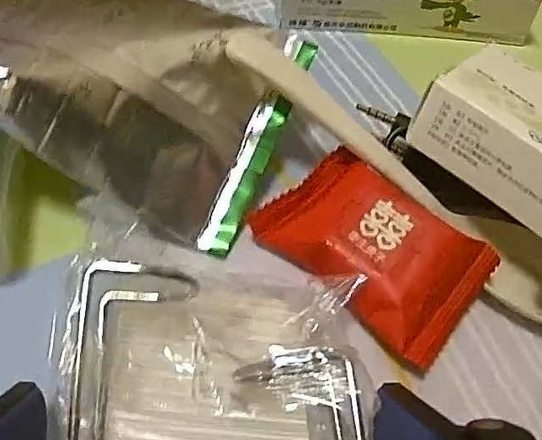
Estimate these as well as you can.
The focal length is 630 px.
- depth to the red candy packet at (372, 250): 19 cm
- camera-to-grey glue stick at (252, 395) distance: Not in view
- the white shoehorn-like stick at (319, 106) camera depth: 20 cm
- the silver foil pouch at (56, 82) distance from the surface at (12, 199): 4 cm
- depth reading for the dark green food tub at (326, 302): Not in this picture
